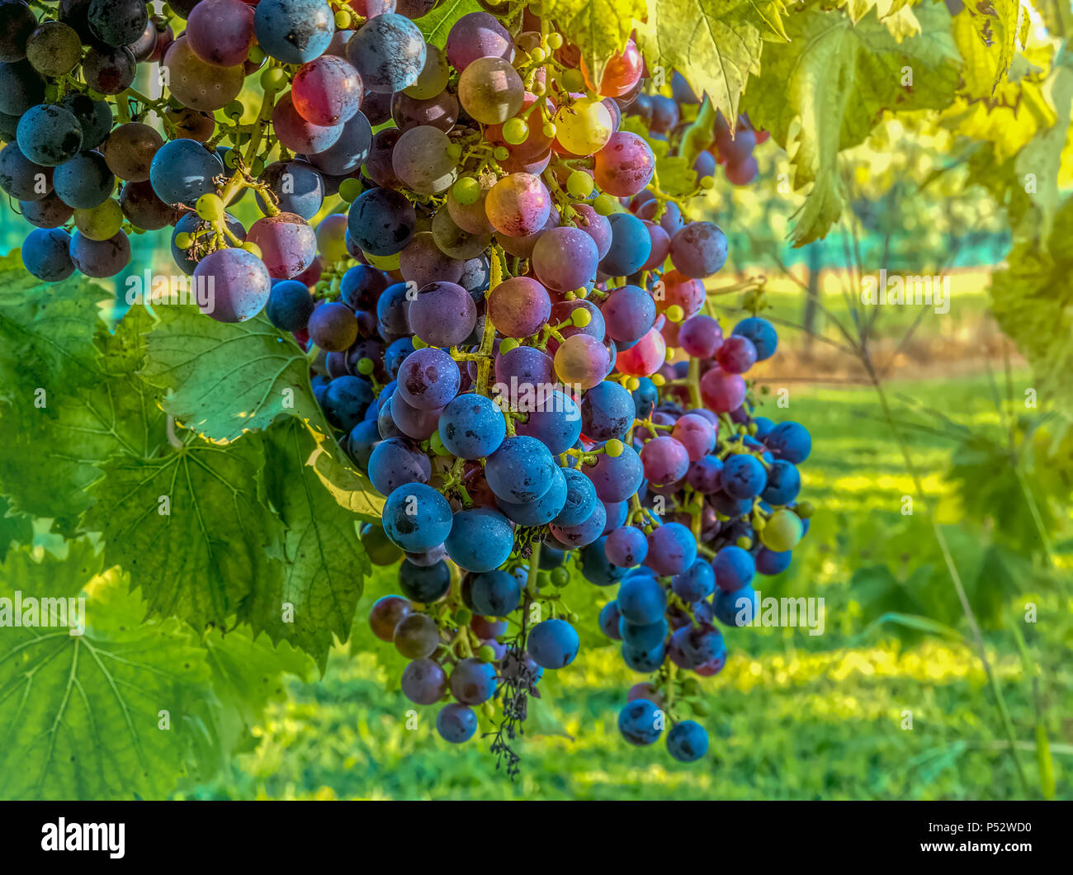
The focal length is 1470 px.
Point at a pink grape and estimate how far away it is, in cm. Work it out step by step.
Pixel: (233, 285)
Edge pixels: (214, 253), (252, 317)
Span in pixels = sqrt((252 - 214)**2 + (317 - 253)**2) = 74 px
True span ~ 1.4 cm
Depth = focal length * true span / span in pixels = 1470 * 1.4 / 74 = 27.8 cm
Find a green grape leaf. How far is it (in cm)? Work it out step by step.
Pixel: (308, 552)
Edge pixels: (293, 418), (321, 670)
Span in pixels = sqrt((321 - 293)**2 + (670 - 418)**2) = 254 px
True span ~ 6.2 cm
Depth = focal length * true span / span in pixels = 1470 * 6.2 / 254 = 35.9 cm
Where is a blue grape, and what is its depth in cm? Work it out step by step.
Pixel: (387, 53)
Edge pixels: (381, 92), (394, 13)
Span in pixels = sqrt((394 - 381)**2 + (92 - 13)**2) = 80 px
True span ~ 1.5 cm
Depth = focal length * true span / span in pixels = 1470 * 1.5 / 80 = 27.6 cm
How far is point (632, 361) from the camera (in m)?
0.329
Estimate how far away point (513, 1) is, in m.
0.287
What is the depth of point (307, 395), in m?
0.350
